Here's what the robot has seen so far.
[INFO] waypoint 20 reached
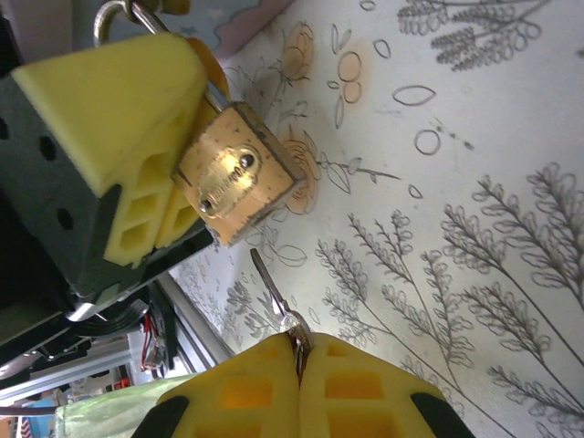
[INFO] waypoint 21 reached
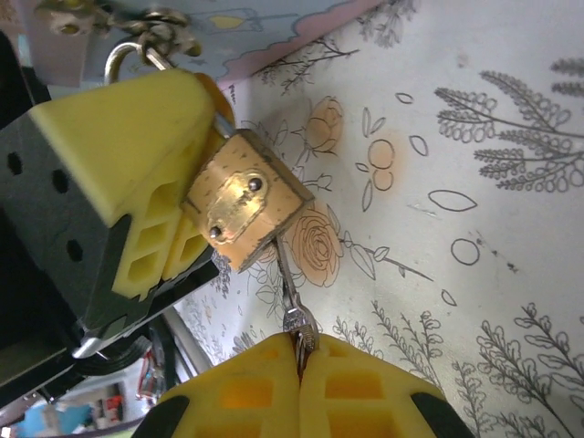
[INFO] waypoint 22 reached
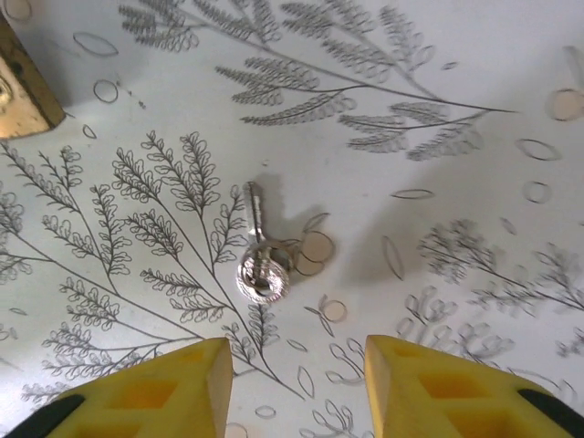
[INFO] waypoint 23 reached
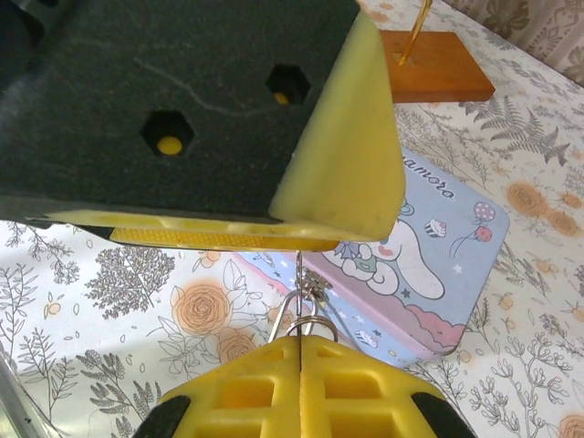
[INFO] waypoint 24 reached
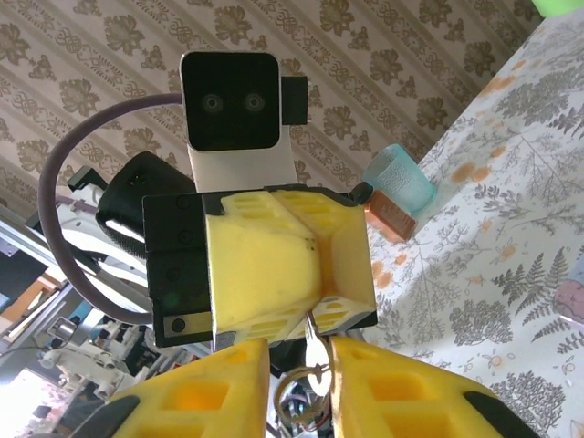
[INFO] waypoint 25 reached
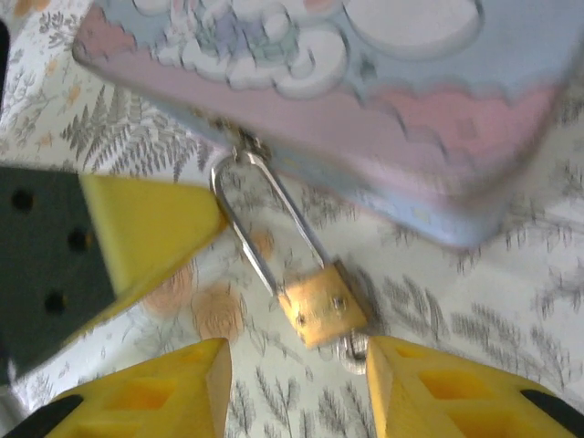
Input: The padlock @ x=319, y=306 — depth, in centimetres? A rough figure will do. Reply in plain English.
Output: Roughly 13 centimeters.
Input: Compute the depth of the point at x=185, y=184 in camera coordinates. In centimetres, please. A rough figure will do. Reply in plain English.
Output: Around 11 centimeters.
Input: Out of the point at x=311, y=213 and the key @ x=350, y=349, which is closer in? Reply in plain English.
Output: The key @ x=350, y=349 is nearer the lens.
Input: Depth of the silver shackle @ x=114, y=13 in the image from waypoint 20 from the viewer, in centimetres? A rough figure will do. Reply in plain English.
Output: Estimated at 10 centimeters.
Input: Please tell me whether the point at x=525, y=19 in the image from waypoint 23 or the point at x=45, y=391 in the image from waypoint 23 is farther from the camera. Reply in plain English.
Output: That would be the point at x=525, y=19 in the image from waypoint 23.
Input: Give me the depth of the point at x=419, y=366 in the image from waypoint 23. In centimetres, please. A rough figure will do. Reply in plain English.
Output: That's 26 centimeters.
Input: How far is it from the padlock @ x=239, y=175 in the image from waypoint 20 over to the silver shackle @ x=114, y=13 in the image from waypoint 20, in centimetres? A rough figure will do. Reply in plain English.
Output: Approximately 6 centimeters.
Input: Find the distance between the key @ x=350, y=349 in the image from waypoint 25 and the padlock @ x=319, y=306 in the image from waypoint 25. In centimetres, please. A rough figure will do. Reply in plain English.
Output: About 2 centimeters apart.
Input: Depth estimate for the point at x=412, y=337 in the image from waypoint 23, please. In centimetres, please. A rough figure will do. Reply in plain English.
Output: 20 centimeters from the camera.
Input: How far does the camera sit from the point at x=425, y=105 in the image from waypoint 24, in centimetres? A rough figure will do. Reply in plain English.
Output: That's 73 centimeters.
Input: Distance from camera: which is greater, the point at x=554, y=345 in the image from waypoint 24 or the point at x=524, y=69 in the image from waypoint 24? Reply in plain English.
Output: The point at x=524, y=69 in the image from waypoint 24, by depth.
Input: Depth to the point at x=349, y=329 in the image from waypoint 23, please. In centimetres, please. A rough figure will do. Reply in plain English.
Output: I'd estimate 24 centimeters.
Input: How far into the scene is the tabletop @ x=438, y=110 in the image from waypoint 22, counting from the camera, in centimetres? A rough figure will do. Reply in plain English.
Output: Close to 9 centimeters.
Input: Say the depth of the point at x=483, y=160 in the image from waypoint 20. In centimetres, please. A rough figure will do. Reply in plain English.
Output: 7 centimeters.
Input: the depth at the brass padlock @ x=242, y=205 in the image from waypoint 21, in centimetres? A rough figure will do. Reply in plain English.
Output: That's 9 centimeters.
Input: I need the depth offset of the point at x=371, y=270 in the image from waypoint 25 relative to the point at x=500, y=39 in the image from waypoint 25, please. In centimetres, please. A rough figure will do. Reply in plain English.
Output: by 7 centimeters
